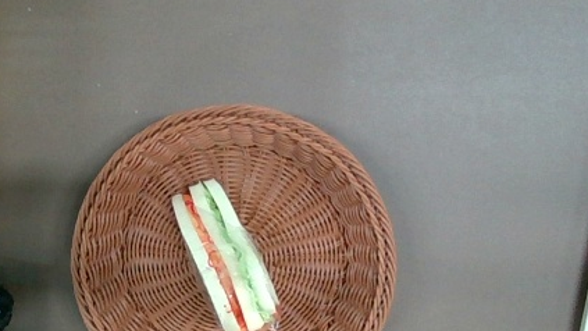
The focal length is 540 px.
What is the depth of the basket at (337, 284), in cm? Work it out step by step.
True span ≈ 29.2 cm
Edges: (76, 301), (389, 222)
Apparent span = √((389 − 76)² + (301 − 222)²) = 323 px
Distance from the camera = focal length × true span / apparent span = 540 × 29.2 / 323 = 48.8 cm
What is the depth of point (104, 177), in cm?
47.5
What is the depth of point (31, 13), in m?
0.507
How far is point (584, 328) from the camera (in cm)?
53.3
